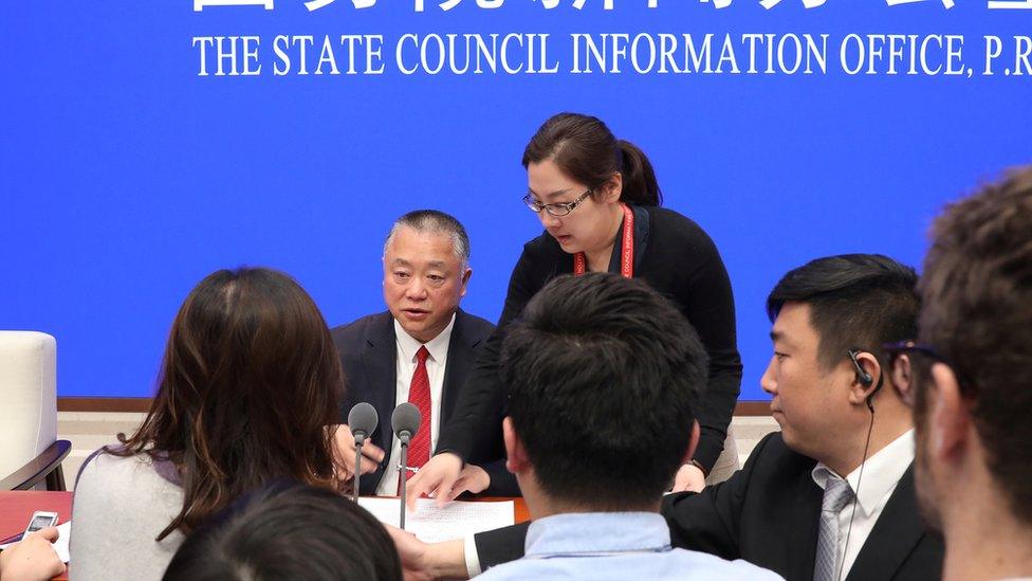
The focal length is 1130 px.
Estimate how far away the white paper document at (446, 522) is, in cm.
249.8
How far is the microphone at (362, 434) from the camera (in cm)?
206.2
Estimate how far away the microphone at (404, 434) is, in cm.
212.9
